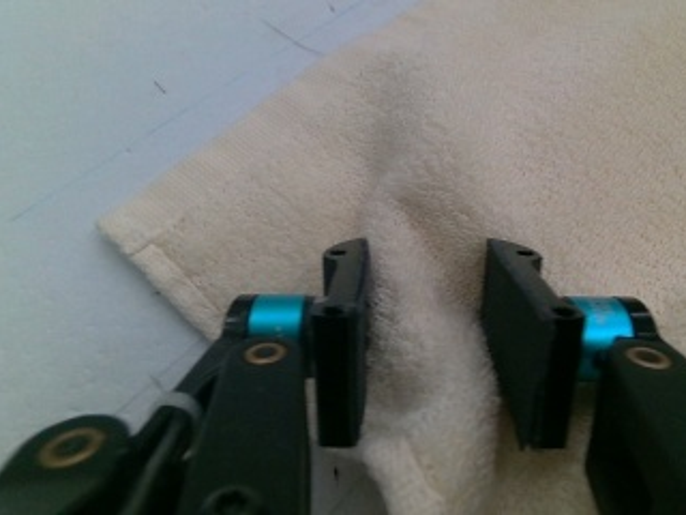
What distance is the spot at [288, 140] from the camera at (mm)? 121
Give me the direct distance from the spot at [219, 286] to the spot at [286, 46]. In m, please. 0.088
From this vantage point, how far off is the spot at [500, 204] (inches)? 4.2
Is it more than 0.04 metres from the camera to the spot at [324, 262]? Yes
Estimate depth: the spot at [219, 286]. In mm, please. 110
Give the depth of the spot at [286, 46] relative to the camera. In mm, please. 153
